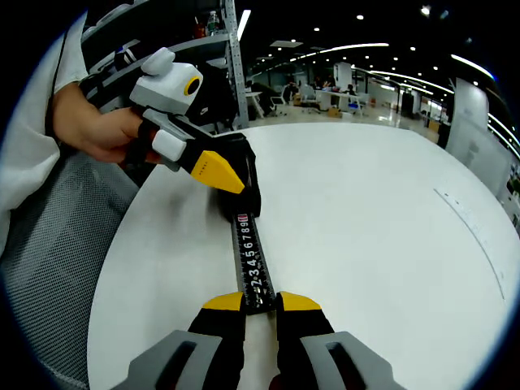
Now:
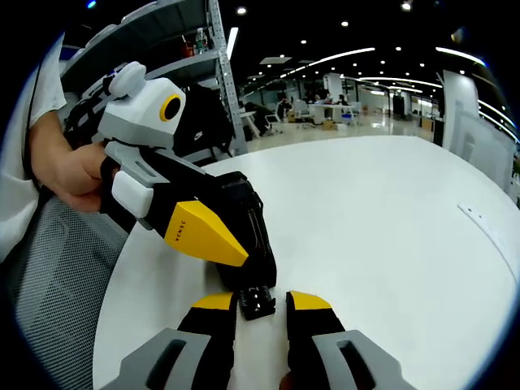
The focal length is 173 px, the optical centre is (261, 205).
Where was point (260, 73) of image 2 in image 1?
[269, 55]
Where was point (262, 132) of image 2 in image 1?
[266, 113]
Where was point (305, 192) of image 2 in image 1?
[294, 160]
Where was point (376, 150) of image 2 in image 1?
[367, 136]
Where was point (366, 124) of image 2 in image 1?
[371, 116]
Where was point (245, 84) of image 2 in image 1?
[254, 64]
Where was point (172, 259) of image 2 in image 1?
[180, 202]
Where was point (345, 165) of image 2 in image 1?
[334, 143]
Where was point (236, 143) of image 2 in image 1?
[240, 120]
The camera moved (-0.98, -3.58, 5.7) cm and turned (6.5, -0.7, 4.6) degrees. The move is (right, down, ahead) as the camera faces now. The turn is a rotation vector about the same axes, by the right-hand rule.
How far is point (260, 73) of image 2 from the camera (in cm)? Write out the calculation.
In image 1: (269, 55)
Lens distortion: too large to triangulate
Estimated depth ~ 436.8 cm
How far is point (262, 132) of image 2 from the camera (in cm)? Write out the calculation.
In image 1: (266, 113)
Lens distortion: too large to triangulate
Estimated depth ~ 411.8 cm
